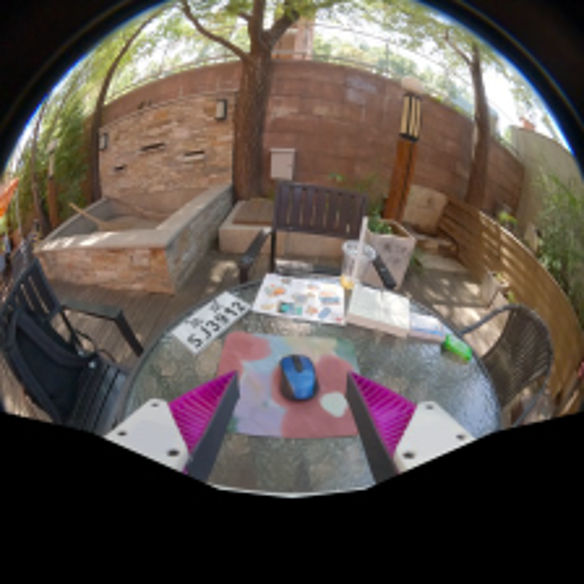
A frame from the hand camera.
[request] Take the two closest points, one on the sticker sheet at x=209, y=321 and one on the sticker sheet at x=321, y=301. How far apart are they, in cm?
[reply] 1.5
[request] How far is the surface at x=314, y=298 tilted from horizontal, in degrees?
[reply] 1
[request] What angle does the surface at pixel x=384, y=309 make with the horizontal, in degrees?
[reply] 2
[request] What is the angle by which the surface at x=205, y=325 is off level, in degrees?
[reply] 1
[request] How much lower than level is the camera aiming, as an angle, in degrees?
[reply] 38
